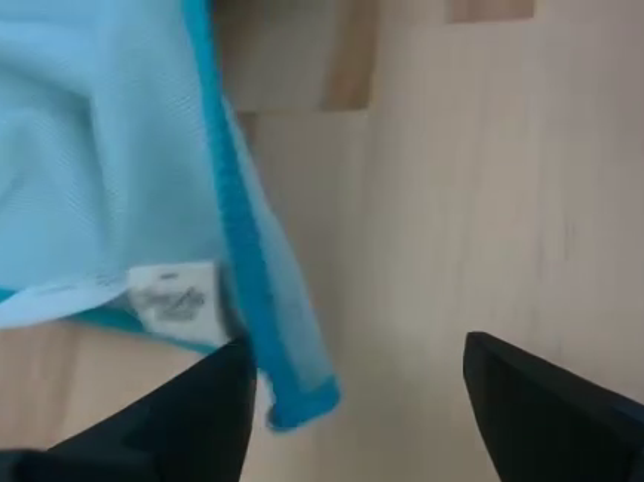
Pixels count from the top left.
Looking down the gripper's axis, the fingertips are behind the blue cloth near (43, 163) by 0.073 m.
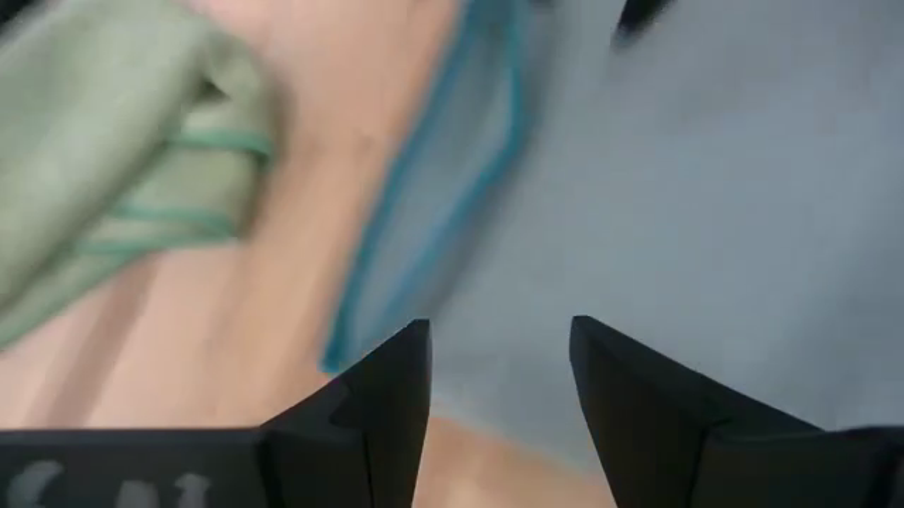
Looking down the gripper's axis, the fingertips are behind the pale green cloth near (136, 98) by 0.124 m.
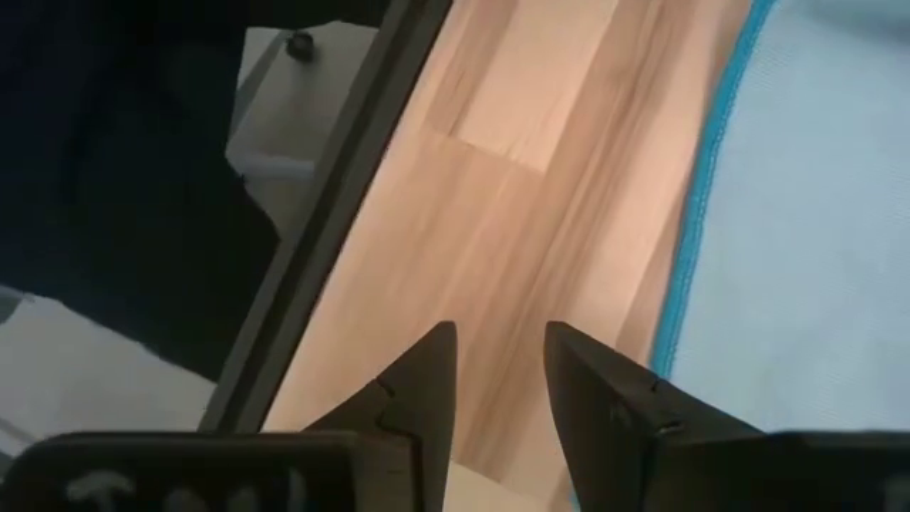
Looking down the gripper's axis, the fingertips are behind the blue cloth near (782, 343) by 0.033 m.
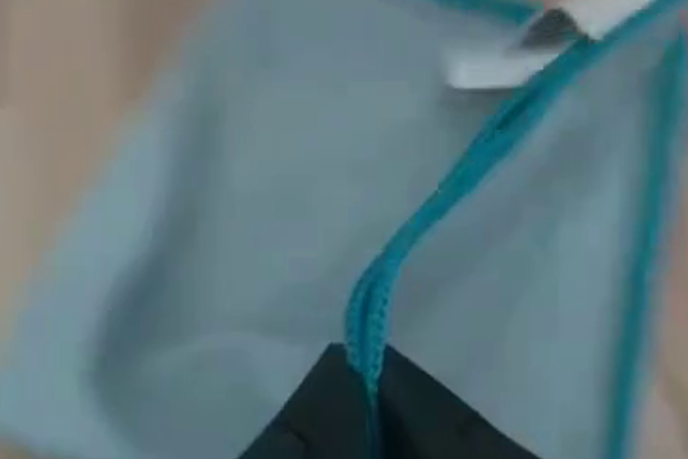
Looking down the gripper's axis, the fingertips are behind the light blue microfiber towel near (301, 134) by 0.107 m.
